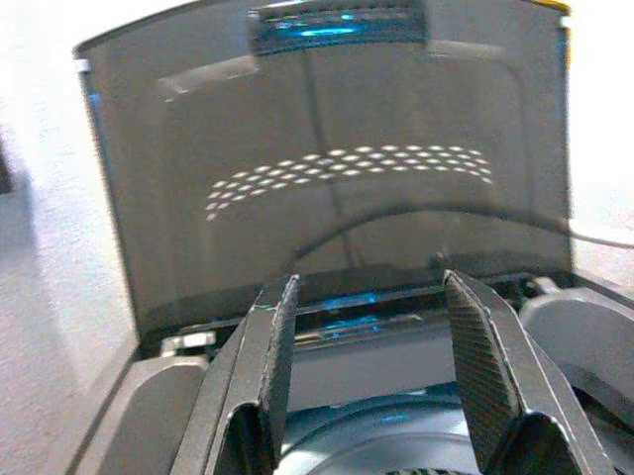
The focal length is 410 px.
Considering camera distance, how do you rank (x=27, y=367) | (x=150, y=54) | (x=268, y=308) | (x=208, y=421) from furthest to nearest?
1. (x=27, y=367)
2. (x=150, y=54)
3. (x=268, y=308)
4. (x=208, y=421)

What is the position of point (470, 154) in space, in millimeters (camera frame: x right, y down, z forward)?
(146, -77, 389)

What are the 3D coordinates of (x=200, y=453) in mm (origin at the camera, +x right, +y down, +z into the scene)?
(-18, 33, 61)

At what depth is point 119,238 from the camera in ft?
1.174

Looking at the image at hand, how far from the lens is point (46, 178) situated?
49.9 centimetres

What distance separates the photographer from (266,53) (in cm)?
35.2

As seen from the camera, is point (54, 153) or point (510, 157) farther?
point (54, 153)

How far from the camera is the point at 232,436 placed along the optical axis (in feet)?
0.218

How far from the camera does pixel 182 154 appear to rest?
0.357m

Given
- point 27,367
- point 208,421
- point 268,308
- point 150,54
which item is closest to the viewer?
point 208,421

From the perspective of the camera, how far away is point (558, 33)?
1.196 feet

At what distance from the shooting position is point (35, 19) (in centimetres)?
45.0

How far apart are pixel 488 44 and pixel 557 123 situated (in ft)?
0.324

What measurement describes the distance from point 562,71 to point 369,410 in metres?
0.399

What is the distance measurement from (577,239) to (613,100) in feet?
0.900

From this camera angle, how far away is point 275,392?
7.7cm

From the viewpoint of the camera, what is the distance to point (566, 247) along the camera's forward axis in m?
0.412

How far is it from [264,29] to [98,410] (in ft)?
1.076

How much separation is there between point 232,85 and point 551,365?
34.2 cm

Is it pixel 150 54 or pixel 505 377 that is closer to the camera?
pixel 505 377

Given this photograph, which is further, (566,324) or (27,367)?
(27,367)

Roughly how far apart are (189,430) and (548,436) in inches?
2.25

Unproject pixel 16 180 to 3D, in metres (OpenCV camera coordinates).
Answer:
(-0.353, -0.064, 0.473)
